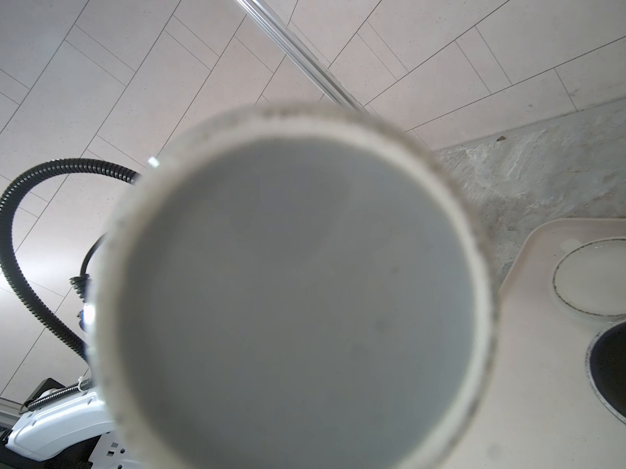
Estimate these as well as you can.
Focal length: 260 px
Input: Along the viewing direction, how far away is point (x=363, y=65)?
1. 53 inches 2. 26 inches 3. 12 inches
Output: 2
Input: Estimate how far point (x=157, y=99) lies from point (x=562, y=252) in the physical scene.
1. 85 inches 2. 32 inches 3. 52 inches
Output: 2
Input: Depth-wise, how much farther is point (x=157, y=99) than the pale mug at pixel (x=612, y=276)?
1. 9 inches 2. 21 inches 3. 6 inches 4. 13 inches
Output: 4
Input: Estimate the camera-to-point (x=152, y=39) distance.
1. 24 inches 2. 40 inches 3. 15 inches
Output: 1
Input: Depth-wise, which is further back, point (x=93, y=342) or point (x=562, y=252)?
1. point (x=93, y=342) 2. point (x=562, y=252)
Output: 2
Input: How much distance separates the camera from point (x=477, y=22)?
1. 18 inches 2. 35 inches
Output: 1
